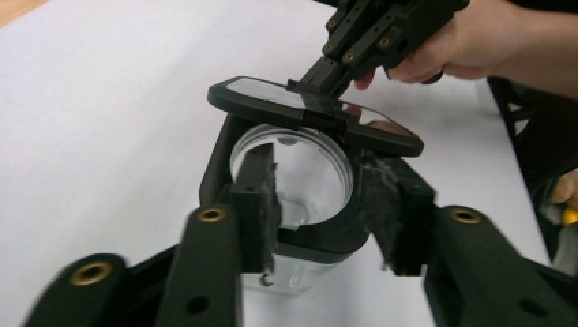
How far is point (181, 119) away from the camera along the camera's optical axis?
0.244 m

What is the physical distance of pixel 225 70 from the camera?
292 millimetres

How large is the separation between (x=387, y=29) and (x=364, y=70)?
0.027 m

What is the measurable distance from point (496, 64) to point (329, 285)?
0.207m

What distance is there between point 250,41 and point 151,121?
0.154m

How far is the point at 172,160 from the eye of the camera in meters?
0.219

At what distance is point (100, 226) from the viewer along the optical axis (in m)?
0.180

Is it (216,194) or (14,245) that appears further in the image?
(14,245)

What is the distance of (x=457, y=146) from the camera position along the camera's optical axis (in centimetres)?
29.7

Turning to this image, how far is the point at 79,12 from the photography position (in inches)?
11.71

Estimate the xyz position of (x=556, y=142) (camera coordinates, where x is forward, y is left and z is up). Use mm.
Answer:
(351, -320, 26)

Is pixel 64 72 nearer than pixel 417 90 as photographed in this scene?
Yes

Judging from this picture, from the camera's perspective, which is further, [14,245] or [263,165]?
[14,245]

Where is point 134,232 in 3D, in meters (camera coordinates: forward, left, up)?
(0.183, 0.096, -0.043)

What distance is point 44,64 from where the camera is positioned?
0.248 m

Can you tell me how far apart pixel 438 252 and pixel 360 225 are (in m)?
0.054

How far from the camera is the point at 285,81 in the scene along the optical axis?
0.987 ft

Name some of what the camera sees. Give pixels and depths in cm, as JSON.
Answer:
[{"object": "collar", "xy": [321, 241], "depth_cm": 11.7}]
